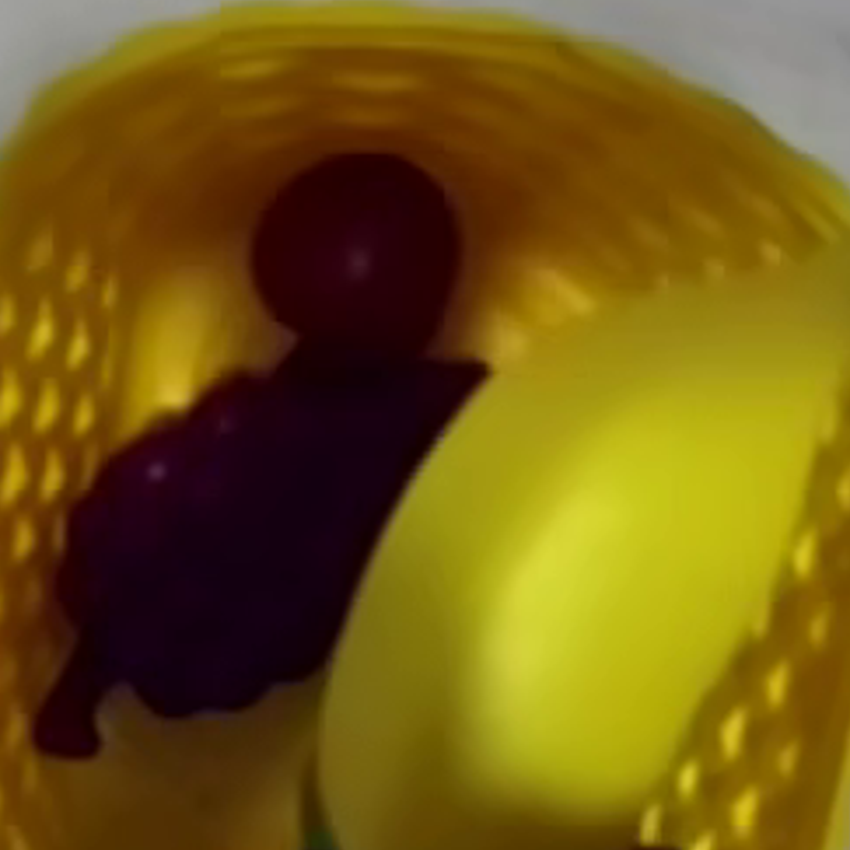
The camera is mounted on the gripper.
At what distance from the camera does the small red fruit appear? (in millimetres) I'd estimate 274 mm.
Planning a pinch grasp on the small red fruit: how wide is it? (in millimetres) Just about 44 mm.
